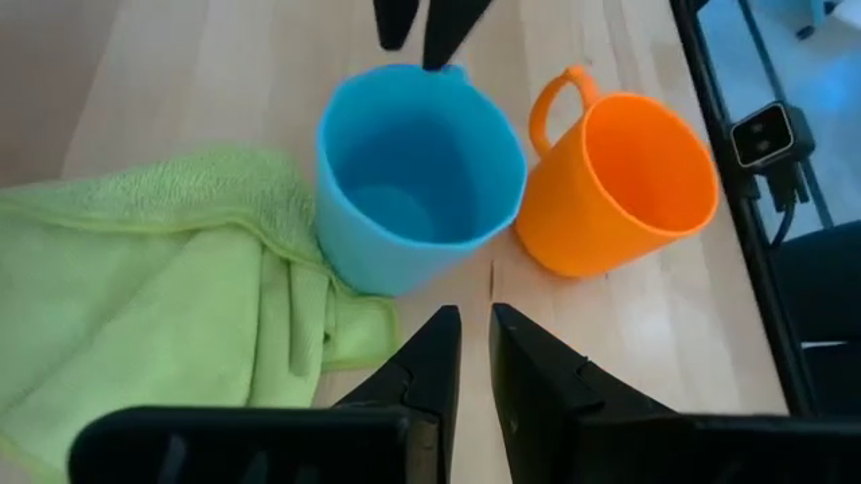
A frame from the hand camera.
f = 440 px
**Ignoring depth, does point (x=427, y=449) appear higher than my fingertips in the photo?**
no

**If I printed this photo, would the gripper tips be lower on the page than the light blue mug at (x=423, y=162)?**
yes

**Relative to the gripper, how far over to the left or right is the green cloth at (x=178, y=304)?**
left by 12.3 centimetres

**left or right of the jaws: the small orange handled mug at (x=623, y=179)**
right

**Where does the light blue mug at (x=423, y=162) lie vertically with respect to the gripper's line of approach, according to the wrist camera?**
up by 1.7 centimetres

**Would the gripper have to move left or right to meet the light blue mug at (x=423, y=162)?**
left

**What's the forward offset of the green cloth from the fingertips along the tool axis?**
around 7.2 centimetres

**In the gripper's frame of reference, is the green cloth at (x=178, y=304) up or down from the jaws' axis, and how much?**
down by 3.3 centimetres

